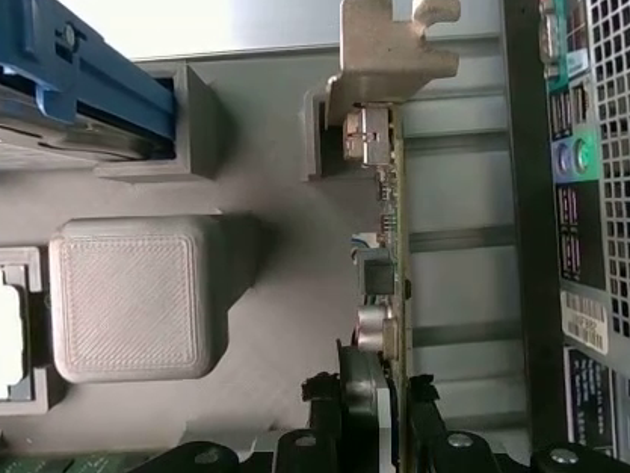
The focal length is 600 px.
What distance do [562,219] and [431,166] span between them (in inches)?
2.22

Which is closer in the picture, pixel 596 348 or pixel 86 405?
pixel 596 348

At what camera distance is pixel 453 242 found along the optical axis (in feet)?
0.811

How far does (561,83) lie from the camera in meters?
0.213

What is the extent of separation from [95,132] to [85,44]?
0.034 meters

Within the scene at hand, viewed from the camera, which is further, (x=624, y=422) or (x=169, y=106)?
(x=624, y=422)

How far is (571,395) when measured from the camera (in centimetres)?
23.3

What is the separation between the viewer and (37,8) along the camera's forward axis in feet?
0.337

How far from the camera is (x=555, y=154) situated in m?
0.223

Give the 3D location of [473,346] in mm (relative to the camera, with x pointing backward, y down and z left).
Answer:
(-249, 46, -67)

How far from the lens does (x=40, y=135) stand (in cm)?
14.0

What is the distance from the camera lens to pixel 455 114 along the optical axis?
244 mm

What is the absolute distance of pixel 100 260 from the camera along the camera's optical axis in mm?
104

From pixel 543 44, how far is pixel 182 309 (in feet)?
0.589

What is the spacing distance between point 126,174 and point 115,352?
117 mm

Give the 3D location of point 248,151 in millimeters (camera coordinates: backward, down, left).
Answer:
(-244, -35, 27)

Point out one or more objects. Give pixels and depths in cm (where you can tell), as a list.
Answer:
- grey block [136, 292]: 10.4 cm
- tray [257, 348]: 24.7 cm
- gpu [389, 302]: 15.5 cm
- blue handle [9, 46]: 9.5 cm
- RAM stick [24, 470]: 23.4 cm
- bracket [386, 35]
